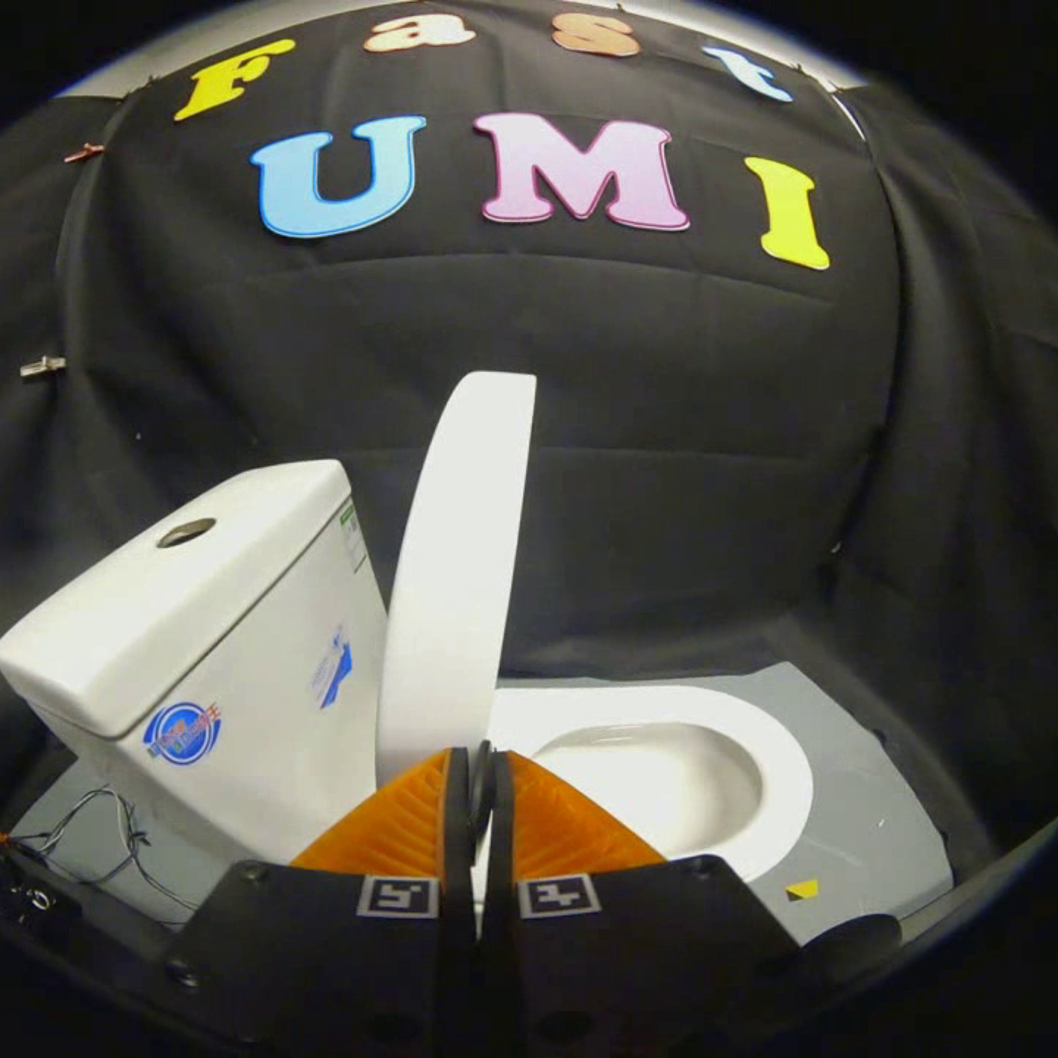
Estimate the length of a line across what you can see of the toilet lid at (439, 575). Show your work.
Physical size ≈ 3.4 cm
Opposite edges: (399, 569), (512, 588)
Size in the image = sqrt((512 - 399)^2 + (588 - 569)^2) = 115 px
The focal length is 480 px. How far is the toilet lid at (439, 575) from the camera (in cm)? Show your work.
Depth = focal length * physical size / size in the image = 480 * 3.4 / 115 = 14.2 cm
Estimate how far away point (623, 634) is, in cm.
101.8
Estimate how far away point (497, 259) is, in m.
0.634
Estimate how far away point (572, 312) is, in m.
0.675
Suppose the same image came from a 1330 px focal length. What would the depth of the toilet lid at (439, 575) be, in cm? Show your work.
Depth = focal length * physical size / size in the image = 1330 * 3.4 / 115 = 39.3 cm
